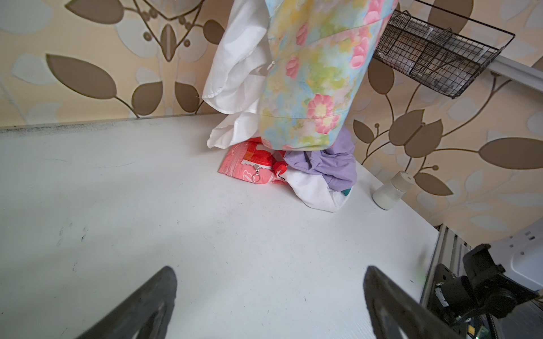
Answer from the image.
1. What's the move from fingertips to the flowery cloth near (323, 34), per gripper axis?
0.085m right, then 0.130m up, then 0.287m forward
